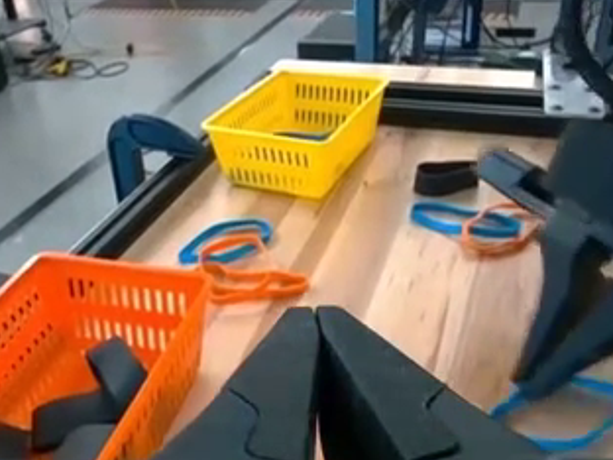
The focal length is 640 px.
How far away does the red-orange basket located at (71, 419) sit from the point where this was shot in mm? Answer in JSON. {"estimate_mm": 296}
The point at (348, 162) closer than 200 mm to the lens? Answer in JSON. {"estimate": false}
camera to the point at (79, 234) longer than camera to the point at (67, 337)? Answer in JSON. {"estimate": true}
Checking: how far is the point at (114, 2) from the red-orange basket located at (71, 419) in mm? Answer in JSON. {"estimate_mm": 5253}
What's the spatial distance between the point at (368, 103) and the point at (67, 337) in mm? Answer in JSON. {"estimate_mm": 313}
